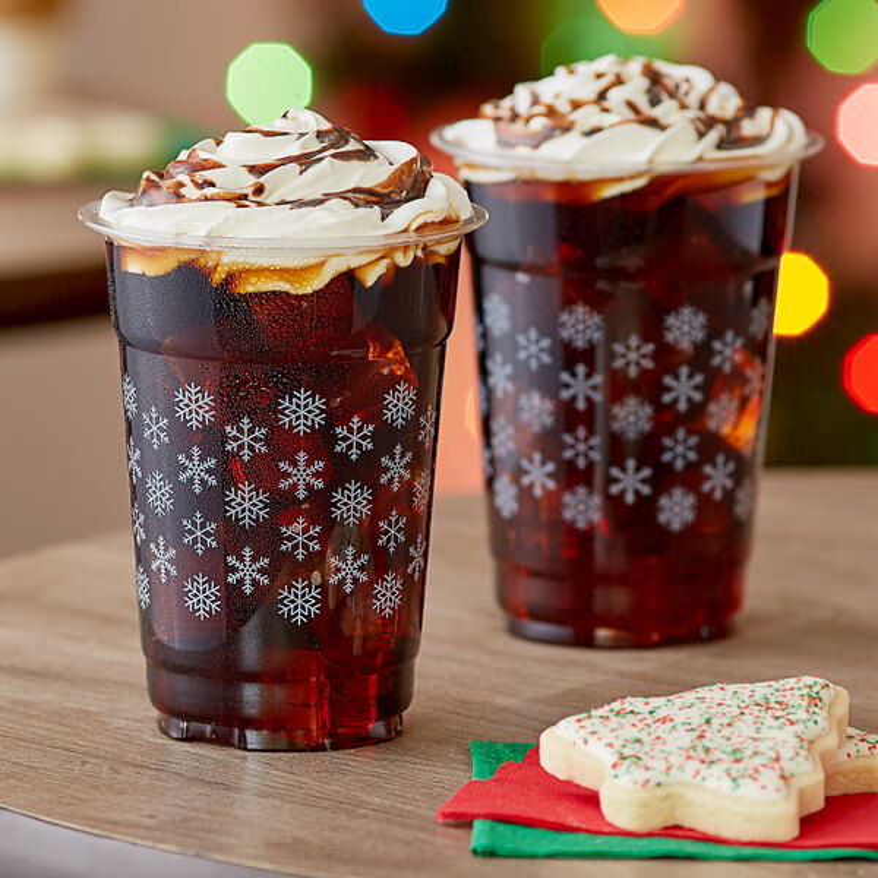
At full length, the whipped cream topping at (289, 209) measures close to 9.4 cm.
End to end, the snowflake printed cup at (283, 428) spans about 15.6 cm.
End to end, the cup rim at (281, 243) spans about 9.5 cm.
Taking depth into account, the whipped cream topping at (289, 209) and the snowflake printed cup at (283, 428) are 5.3 cm apart.
